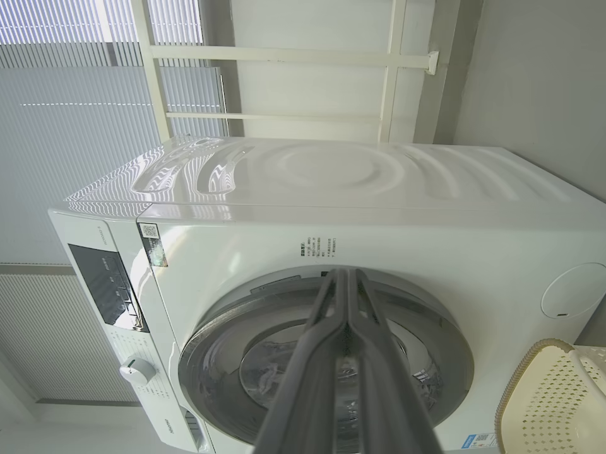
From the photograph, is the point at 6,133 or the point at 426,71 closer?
the point at 426,71

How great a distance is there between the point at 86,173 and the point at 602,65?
1.61 meters

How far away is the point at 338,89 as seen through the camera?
109.5cm

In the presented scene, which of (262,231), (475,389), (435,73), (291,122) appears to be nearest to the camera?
(262,231)

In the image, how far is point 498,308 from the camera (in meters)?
0.42

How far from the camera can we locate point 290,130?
1182 millimetres

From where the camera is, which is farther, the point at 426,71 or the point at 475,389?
the point at 426,71

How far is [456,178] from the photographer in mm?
493

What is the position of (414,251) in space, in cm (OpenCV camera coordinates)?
(14.2, 3.1, 38.1)

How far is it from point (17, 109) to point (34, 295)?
0.91 m

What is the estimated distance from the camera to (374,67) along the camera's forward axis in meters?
1.05

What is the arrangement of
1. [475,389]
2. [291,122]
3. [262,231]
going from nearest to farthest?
[262,231]
[475,389]
[291,122]

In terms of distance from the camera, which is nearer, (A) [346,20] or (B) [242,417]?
(B) [242,417]

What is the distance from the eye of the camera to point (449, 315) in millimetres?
389

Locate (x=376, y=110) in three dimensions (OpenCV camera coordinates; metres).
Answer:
(0.273, -0.431, 1.113)

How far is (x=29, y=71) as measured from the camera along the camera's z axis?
1.15 m

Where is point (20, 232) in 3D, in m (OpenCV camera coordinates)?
(-1.257, 0.024, 1.468)

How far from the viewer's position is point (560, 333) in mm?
433

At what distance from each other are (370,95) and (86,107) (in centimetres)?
104.3

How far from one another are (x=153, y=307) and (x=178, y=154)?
0.890 feet

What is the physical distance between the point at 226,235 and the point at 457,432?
61.1cm

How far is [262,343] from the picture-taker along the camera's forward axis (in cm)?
47.0

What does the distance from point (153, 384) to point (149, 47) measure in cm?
95.0
